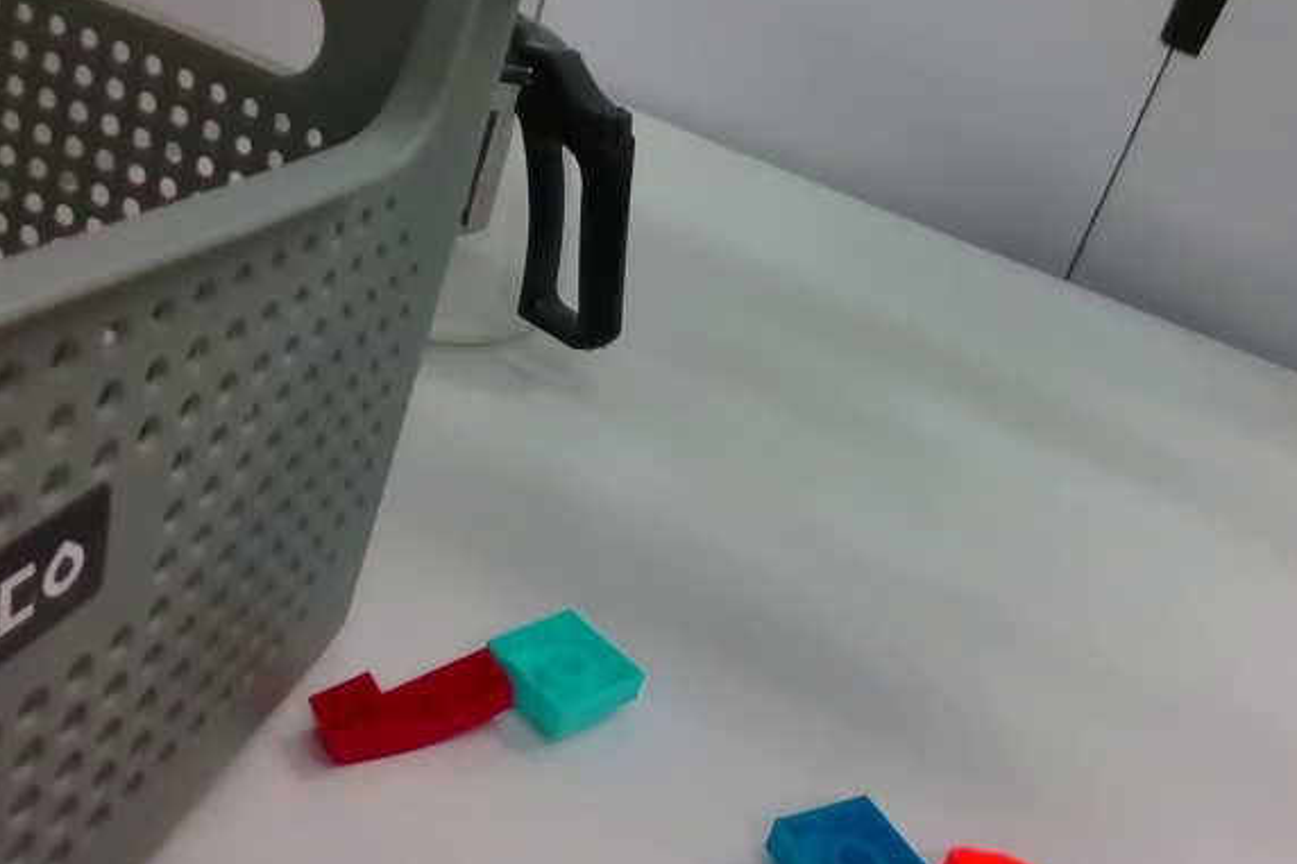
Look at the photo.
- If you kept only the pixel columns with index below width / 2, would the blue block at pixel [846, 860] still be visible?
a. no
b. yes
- a
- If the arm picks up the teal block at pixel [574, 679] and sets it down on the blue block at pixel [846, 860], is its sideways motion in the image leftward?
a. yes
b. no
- b
